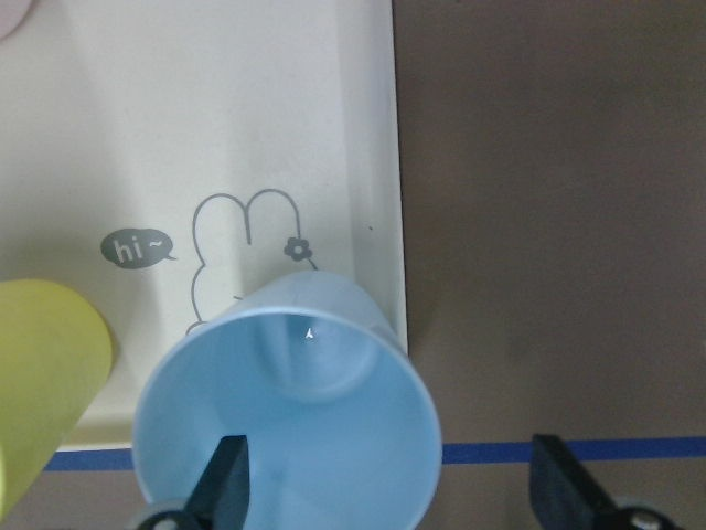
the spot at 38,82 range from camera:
19 centimetres
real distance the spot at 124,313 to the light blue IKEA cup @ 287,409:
8 centimetres
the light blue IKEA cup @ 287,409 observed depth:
20 centimetres
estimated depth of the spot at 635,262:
20 centimetres
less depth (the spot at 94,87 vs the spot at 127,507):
the spot at 94,87
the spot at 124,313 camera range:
21 centimetres
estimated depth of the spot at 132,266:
20 centimetres
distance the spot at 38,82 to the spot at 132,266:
7 centimetres
